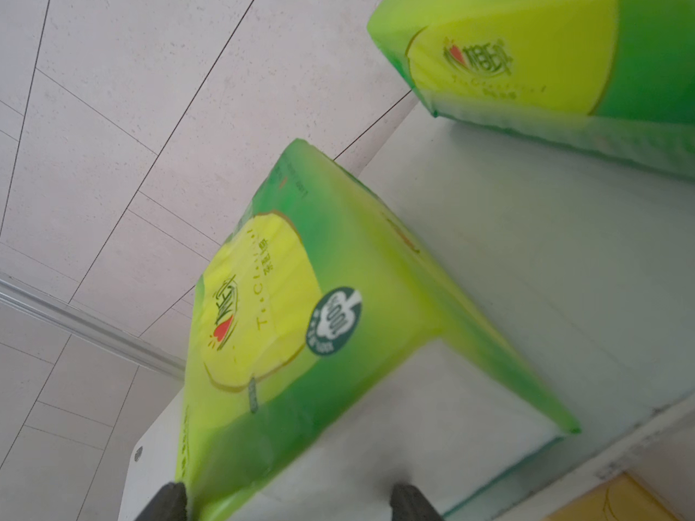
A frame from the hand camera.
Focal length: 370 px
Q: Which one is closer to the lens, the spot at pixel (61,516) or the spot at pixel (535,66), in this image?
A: The spot at pixel (535,66).
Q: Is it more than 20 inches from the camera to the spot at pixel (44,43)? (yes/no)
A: No.
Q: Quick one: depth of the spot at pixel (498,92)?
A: About 5.6 inches.
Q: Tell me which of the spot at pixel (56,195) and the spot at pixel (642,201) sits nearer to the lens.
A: The spot at pixel (642,201).
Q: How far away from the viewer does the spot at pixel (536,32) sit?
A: About 4.2 inches.
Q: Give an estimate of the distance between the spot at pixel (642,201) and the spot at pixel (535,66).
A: About 1.9 inches.
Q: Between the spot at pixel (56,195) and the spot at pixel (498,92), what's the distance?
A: About 18.8 inches.
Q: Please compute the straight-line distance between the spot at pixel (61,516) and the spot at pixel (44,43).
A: About 24.1 inches.
